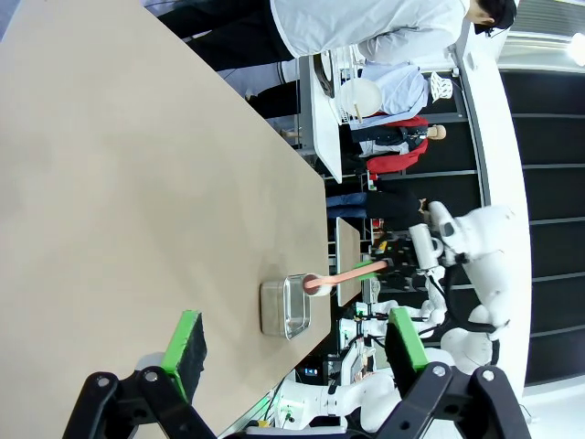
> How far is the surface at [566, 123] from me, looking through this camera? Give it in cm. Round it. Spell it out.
three hundred sixty-one centimetres
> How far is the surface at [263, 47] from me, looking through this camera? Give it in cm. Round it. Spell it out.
one hundred centimetres
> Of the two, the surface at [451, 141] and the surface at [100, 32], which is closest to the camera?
the surface at [100, 32]
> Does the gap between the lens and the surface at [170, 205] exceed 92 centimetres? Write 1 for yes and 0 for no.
0
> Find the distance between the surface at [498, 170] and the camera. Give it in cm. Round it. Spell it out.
three hundred ninety-nine centimetres
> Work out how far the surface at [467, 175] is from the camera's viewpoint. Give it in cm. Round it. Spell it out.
four hundred forty-one centimetres
